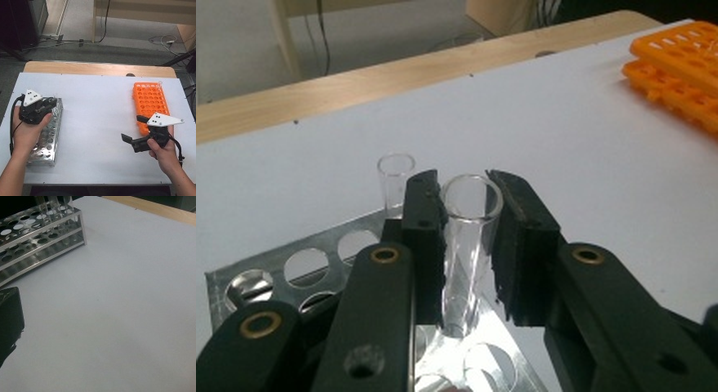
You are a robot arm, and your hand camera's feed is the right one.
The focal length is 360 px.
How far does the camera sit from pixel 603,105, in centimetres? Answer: 38.8
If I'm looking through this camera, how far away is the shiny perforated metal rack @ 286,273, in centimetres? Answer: 14.2
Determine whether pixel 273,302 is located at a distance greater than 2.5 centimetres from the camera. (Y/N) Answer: Y.
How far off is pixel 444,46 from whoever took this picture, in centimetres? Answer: 186.2
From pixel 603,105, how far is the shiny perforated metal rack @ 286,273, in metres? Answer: 0.357
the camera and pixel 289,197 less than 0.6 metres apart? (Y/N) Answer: Y.
